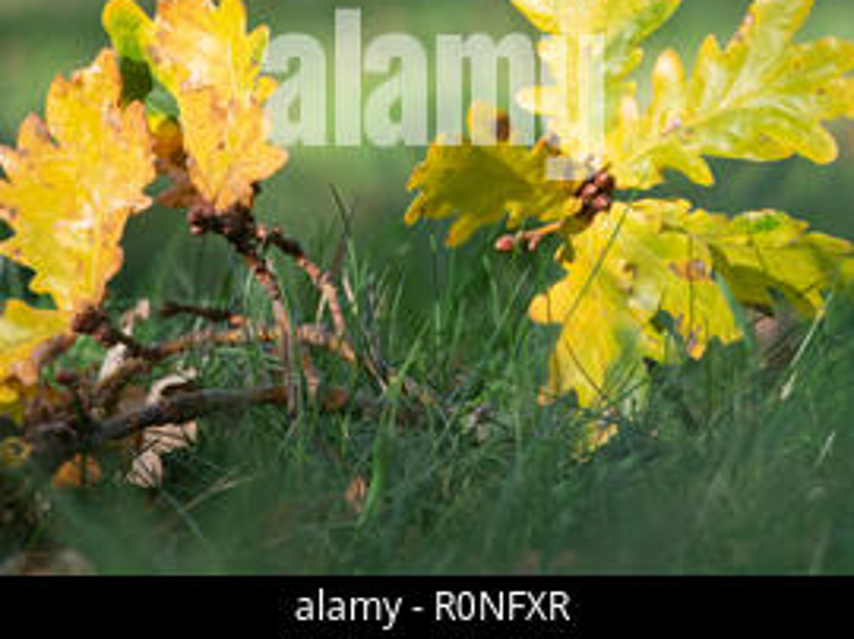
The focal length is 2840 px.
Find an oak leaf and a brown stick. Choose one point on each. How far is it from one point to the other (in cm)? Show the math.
Oak leaf: pixel (74, 185), depth ≈ 86.7 cm
Brown stick: pixel (308, 270), depth ≈ 88.3 cm
Difference in the image plane ≈ 7.6 cm
Depth difference = 88.3 − 86.7 = 1.6 cm
Distance = √(difference in the image plane² + depth difference²) = √(7.6² + 1.6²) = 7.8 cm
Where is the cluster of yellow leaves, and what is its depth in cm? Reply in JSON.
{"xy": [649, 143], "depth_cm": 87.3}
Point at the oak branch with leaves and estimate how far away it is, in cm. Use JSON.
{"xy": [71, 260], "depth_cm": 86.7}
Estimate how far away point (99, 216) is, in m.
0.858
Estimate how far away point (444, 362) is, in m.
0.970
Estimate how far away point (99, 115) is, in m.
0.860
